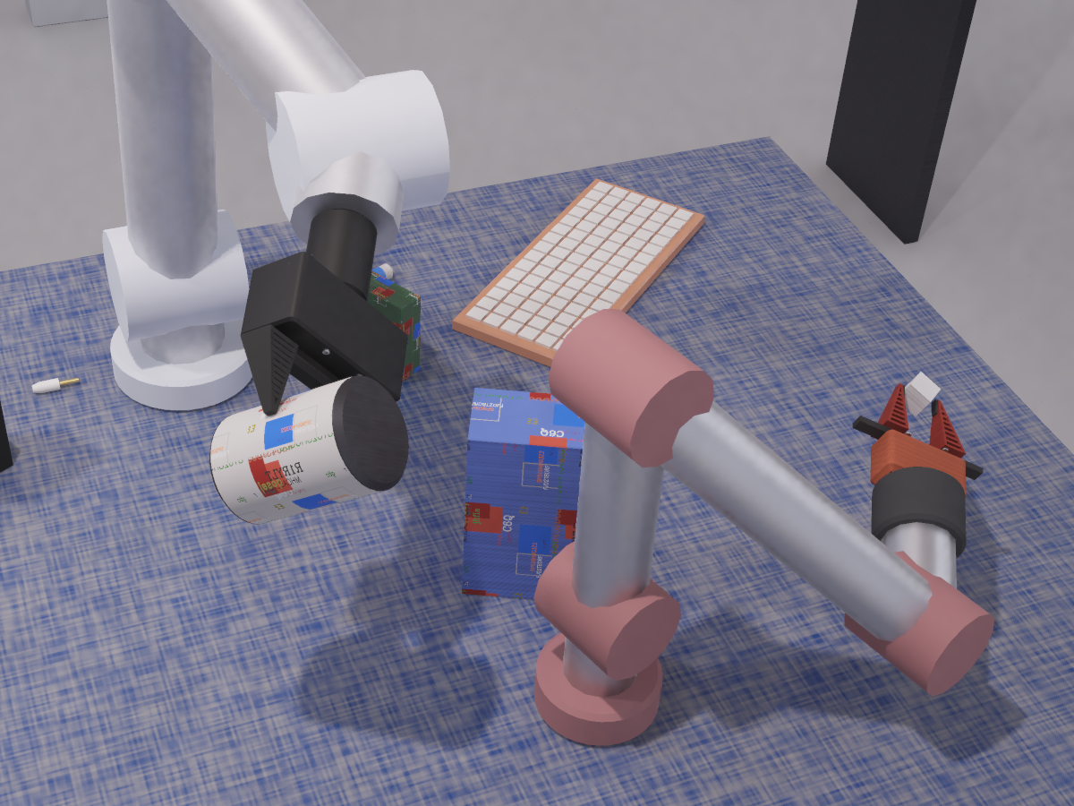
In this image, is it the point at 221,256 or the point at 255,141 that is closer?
the point at 221,256

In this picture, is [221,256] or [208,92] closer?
[208,92]

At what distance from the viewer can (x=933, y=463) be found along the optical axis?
128.3cm

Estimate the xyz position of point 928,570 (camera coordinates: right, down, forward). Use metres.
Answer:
(0.283, 0.121, 1.199)

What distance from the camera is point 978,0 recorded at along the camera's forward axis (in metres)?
4.347

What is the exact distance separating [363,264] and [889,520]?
43.4 cm

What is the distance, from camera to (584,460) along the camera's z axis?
1091 mm

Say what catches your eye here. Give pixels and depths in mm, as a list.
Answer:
- block (919, 393): 1332 mm
- box (518, 490): 1259 mm

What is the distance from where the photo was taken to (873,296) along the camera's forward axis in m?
1.680

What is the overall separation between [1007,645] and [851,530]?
0.897ft

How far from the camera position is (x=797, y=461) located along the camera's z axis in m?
1.481

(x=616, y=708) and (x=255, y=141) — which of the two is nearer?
(x=616, y=708)

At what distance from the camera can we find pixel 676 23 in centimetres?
415.3

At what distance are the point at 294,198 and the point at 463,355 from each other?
44.1cm

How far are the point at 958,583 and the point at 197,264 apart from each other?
69.3 centimetres

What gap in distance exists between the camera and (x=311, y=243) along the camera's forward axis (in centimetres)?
113.0

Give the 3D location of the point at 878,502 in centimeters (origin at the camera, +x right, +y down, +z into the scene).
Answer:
(25.8, 7.5, 125.7)

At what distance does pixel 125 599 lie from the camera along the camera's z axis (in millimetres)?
1311
